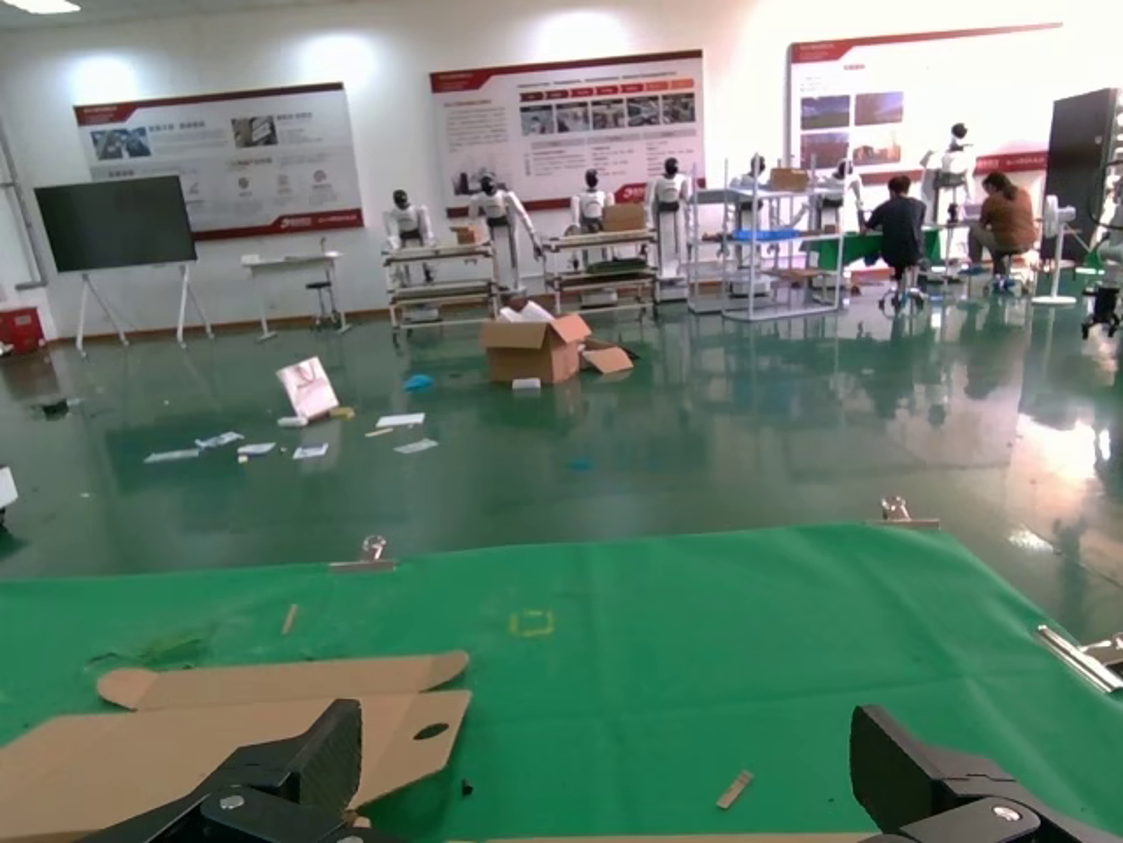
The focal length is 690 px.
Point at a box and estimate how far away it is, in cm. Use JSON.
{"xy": [523, 350], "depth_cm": 441.4}
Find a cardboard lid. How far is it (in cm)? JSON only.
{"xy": [134, 689], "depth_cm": 56.9}
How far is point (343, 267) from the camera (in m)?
6.594
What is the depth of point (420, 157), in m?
6.339
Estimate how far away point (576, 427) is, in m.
3.743
